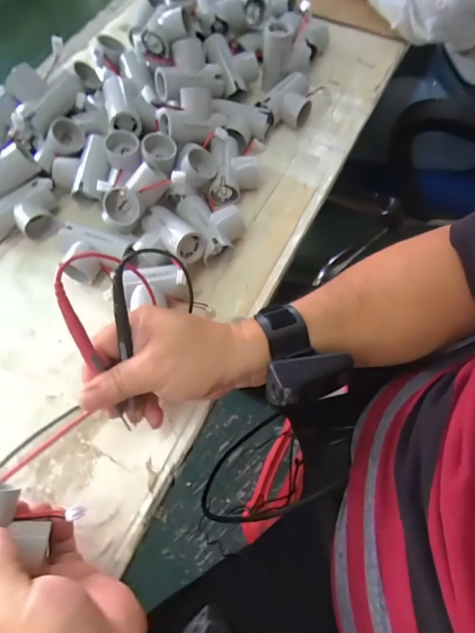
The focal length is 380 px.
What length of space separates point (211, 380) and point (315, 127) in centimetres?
37.5

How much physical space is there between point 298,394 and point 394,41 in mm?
568

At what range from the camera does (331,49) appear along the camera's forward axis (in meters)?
0.55

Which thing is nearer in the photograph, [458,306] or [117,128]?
[458,306]

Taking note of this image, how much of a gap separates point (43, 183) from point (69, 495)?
0.32 meters

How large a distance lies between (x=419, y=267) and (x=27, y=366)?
0.37 meters

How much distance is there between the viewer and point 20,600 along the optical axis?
19.9 centimetres

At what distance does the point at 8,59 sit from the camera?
70.1 centimetres

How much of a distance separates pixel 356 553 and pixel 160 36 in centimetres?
54.6

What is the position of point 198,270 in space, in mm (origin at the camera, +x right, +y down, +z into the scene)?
(-40, -48, 403)

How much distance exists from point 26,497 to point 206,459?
2.555 ft

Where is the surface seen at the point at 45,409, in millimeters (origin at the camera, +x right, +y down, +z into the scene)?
(-174, 85, 352)

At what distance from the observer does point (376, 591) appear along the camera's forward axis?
0.824ft

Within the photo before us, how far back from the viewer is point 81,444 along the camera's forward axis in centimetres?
34.1

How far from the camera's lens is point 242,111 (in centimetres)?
46.0

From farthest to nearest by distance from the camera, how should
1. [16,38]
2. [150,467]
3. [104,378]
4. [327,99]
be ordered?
1. [16,38]
2. [327,99]
3. [150,467]
4. [104,378]

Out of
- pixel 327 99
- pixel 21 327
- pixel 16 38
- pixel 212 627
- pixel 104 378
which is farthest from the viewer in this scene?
pixel 16 38

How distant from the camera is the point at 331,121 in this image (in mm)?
494

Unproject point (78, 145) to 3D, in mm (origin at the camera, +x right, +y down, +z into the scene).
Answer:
(-180, -193, 445)

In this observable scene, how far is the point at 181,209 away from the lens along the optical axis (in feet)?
1.35

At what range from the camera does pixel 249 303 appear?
398 millimetres

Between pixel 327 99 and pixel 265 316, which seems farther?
pixel 327 99

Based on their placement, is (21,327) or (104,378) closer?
(104,378)
